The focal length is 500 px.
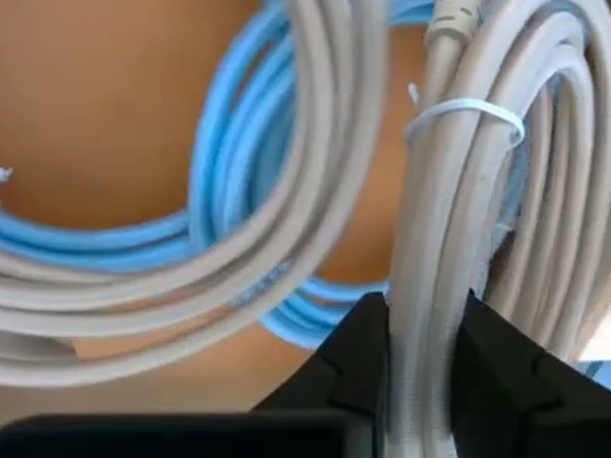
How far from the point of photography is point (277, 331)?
0.171 m

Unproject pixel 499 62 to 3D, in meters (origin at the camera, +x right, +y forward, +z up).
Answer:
(0.036, 0.088, 0.031)

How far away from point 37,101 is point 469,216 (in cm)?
13.0

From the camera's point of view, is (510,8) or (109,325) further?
(109,325)

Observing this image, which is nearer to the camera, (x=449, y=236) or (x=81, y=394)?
(x=449, y=236)

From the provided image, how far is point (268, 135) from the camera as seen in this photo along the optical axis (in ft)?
0.474

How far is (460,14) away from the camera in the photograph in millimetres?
94

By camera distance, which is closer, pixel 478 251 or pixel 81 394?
pixel 478 251

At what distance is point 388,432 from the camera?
8.7 cm

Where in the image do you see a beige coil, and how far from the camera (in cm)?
[481,147], 8.5 cm

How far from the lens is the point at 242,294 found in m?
0.148

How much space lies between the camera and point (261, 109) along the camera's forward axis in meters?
0.139

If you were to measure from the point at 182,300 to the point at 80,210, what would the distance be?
0.052 m

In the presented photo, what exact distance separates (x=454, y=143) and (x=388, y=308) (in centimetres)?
3.3

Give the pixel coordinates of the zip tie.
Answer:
[467, 104]

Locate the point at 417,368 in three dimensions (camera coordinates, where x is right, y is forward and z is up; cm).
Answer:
(1.9, 8.4, -2.4)

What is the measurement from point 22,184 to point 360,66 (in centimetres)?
10.9

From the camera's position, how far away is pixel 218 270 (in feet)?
0.480

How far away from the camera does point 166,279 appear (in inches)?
5.61

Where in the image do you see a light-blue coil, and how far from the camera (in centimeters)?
(251, 147), 14.2 centimeters
